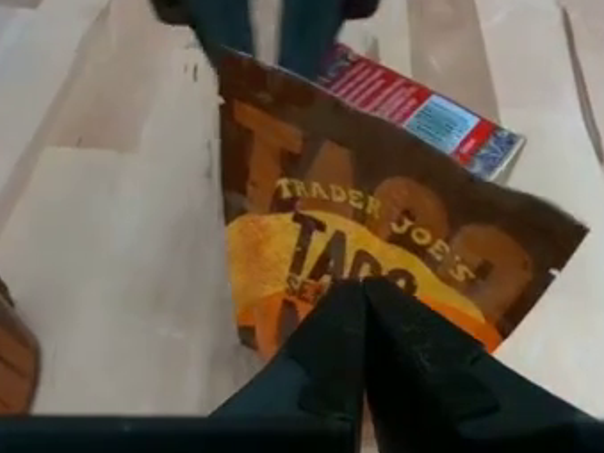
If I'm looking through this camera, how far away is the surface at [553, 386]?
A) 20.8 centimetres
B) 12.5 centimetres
A
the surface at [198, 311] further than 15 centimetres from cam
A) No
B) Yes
B
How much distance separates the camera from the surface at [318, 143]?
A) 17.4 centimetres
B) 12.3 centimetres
B
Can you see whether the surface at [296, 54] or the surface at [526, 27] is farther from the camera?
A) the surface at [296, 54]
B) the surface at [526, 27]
B
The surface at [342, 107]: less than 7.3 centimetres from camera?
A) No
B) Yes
A
